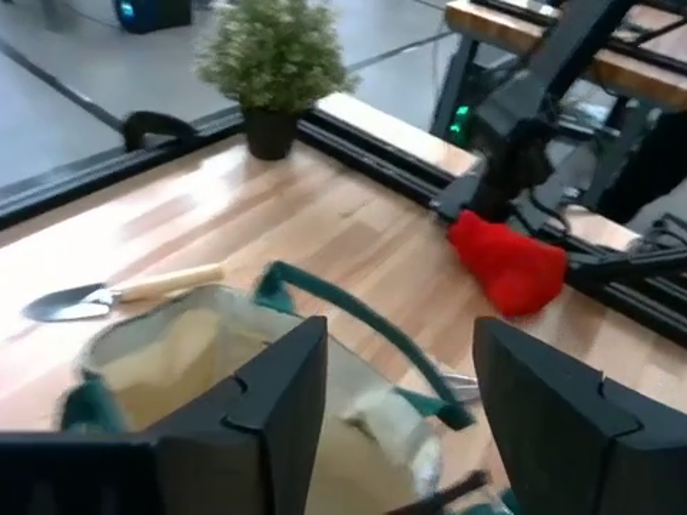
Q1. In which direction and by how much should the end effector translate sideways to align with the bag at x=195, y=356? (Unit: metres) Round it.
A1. Something like 0.12 metres left.

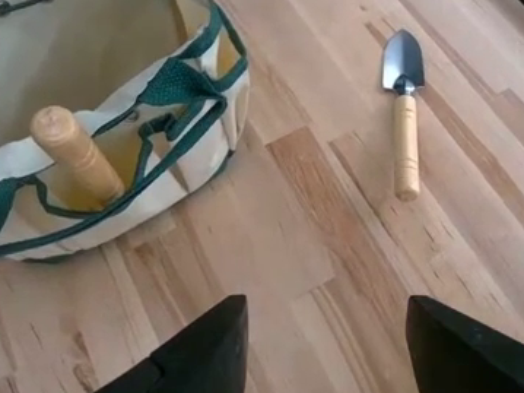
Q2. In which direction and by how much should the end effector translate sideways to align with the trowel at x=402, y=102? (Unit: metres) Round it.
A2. Something like 0.08 metres right.

